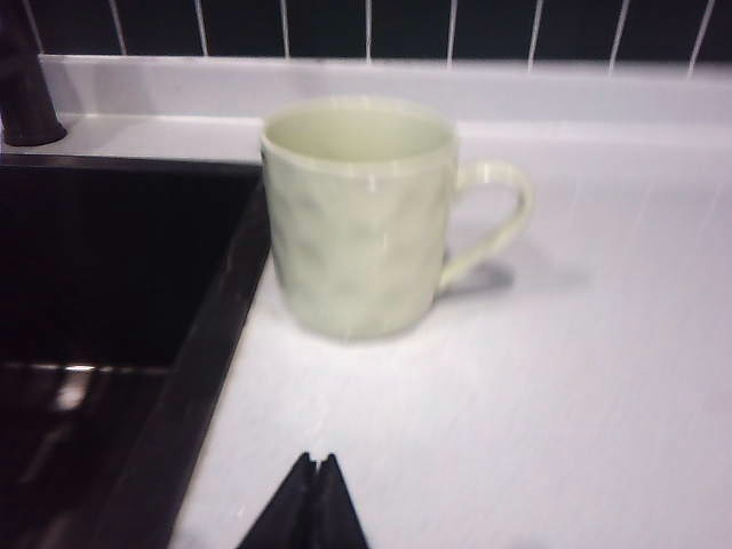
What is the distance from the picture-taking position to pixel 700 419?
8.92 inches

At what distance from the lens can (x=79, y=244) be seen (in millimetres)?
436

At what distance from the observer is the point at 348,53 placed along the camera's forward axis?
0.497 meters

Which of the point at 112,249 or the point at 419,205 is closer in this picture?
the point at 419,205

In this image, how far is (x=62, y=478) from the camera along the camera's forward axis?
401 millimetres

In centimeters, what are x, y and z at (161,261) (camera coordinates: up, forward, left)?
(1.0, 44.4, 17.9)

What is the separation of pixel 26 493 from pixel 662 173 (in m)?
0.566

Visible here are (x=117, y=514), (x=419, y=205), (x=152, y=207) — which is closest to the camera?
(x=117, y=514)

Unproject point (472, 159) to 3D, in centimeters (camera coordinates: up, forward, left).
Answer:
(10.0, 45.9, -8.9)

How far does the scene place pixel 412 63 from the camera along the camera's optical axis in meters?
0.502

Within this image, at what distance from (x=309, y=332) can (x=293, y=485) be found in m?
0.179

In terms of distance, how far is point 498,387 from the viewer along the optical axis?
0.237 meters

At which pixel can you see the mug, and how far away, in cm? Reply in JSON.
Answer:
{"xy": [357, 217], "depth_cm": 21.3}

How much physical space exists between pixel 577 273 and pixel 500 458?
0.148 m

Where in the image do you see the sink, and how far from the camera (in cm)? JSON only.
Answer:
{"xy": [103, 262], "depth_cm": 44.5}

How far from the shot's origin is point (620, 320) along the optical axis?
10.97 inches

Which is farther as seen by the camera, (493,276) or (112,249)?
(112,249)

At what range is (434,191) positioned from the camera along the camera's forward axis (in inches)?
8.64

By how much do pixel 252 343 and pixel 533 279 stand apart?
0.543ft
